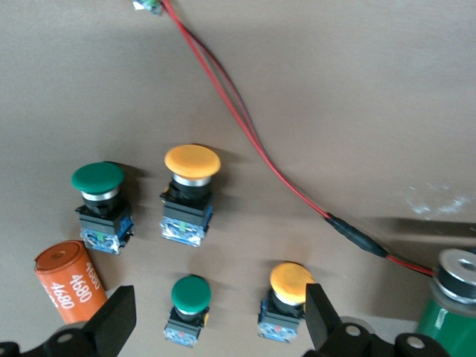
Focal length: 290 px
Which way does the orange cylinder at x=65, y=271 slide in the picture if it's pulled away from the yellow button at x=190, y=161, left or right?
Left
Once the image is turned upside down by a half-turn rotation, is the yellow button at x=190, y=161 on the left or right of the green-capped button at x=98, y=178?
Left
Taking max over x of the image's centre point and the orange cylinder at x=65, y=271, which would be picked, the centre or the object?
The centre
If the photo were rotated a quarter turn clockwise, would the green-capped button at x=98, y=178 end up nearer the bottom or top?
Top
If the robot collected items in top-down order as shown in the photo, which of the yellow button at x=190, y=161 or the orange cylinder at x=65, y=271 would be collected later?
The orange cylinder
